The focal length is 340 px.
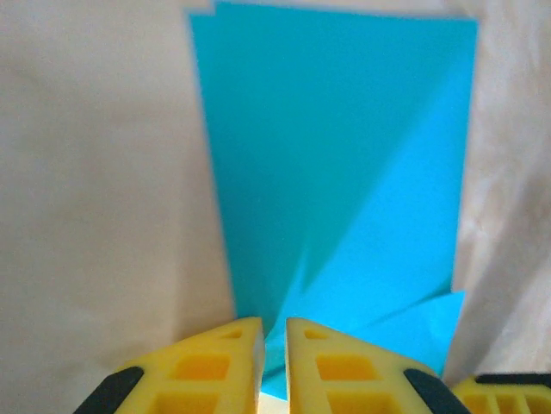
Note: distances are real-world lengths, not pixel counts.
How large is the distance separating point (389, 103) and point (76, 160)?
86mm

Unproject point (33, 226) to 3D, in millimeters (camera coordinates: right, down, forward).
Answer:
(-43, 3, 61)

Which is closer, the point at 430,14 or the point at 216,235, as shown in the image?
the point at 216,235

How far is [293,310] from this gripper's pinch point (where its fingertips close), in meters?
0.010

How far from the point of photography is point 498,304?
181mm

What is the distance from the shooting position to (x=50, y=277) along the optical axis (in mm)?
64

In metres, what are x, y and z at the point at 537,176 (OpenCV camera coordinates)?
(0.139, -0.017, 0.174)

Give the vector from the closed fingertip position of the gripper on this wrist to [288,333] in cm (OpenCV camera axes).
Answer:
(0.4, -0.5, -1.2)

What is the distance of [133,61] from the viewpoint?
2.51 inches

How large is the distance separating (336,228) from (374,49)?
52mm

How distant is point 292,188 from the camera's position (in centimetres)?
9.0

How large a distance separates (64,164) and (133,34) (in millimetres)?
27

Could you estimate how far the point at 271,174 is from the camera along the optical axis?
86 mm

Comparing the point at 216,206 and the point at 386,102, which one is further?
the point at 386,102

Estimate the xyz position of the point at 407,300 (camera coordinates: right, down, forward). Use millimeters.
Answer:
(54, 35, 131)

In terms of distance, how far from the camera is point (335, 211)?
100mm

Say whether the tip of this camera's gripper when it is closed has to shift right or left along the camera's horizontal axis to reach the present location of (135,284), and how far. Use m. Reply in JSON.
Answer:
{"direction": "left", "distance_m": 0.030}

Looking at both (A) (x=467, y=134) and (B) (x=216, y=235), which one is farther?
(A) (x=467, y=134)

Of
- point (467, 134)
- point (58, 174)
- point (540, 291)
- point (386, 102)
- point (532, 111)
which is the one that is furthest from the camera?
point (540, 291)

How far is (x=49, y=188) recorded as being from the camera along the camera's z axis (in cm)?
6.1

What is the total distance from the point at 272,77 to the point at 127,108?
0.034 metres

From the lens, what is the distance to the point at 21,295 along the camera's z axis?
0.204ft

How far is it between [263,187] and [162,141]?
0.027m

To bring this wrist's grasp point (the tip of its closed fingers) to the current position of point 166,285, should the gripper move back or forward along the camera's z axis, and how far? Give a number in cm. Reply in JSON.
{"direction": "back", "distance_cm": 1.7}

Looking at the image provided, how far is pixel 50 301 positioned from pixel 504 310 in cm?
21.7

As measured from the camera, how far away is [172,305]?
79 millimetres

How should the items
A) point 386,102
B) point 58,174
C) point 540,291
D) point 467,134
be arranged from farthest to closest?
point 540,291 > point 467,134 > point 386,102 > point 58,174
